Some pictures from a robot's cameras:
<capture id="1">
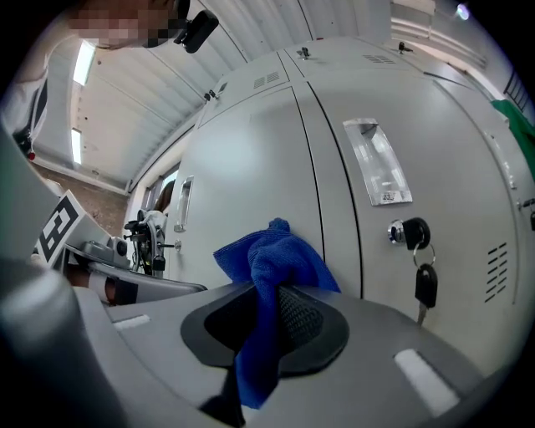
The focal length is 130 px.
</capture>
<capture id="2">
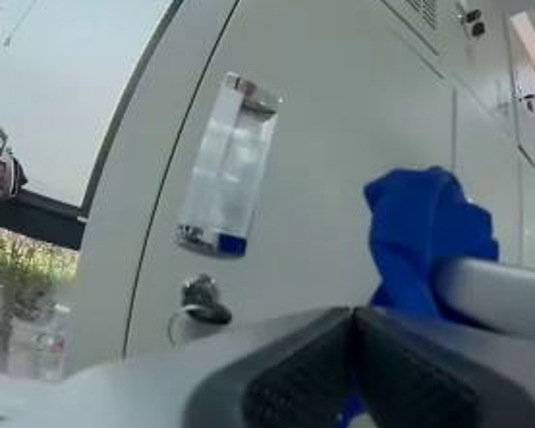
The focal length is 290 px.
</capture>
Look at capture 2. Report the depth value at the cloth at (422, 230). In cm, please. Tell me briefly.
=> The distance from the camera to the cloth at (422, 230) is 10.4cm.
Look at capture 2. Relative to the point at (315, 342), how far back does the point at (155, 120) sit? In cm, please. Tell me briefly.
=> The difference in camera distance, the point at (155, 120) minus the point at (315, 342), is 6.8cm.
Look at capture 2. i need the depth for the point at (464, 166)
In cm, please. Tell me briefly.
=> In camera coordinates, the point at (464, 166) has a depth of 31.5cm.
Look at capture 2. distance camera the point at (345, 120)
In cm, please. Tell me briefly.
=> From where the picture was taken, the point at (345, 120) is about 22.0cm away.
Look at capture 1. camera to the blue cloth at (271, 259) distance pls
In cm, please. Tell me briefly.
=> Seen from the camera, the blue cloth at (271, 259) lies at a depth of 9.8cm.
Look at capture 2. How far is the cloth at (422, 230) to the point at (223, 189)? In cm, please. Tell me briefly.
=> The cloth at (422, 230) and the point at (223, 189) are 11.5cm apart.
